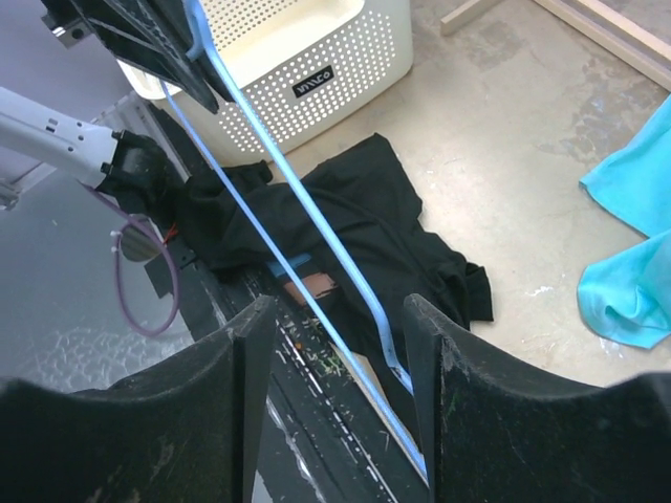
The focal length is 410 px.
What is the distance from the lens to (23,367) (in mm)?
608

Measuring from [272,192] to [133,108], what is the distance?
430 millimetres

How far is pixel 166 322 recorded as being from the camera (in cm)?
57.2

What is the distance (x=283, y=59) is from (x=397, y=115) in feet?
0.646

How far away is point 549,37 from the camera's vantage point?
585mm

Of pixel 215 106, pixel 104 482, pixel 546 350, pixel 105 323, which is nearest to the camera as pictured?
pixel 104 482

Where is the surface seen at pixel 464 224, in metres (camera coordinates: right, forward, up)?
(0.154, 0.519, 0.041)

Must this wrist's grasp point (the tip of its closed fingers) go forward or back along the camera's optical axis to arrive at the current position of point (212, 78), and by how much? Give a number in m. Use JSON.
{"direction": "forward", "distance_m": 0.057}

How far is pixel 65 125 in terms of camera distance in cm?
46.1

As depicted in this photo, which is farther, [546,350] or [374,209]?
[374,209]

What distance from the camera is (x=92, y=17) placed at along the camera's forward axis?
0.680 feet

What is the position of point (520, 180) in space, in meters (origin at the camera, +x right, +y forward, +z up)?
(0.226, 0.520, 0.097)

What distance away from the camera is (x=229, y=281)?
572mm

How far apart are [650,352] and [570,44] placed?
427 mm

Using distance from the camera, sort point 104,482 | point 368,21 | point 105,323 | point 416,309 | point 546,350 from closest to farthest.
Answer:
point 104,482 → point 416,309 → point 546,350 → point 368,21 → point 105,323

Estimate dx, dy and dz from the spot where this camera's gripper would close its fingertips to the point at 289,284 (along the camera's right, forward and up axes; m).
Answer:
(-0.069, 0.397, -0.021)

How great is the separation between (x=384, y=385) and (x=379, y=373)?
1.4cm

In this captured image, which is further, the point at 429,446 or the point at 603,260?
the point at 603,260

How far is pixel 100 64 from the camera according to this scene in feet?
2.303

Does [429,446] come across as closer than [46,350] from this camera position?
Yes

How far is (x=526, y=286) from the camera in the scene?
18.64 inches

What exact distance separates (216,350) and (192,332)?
0.502 m

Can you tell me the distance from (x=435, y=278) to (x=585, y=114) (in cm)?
31.4

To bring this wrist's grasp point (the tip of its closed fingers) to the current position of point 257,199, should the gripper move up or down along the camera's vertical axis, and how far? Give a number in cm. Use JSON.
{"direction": "up", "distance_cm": 8.8}

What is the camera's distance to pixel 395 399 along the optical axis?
451 millimetres

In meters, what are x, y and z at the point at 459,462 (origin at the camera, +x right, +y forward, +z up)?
(0.022, 0.077, -0.039)

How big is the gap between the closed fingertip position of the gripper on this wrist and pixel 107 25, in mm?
189
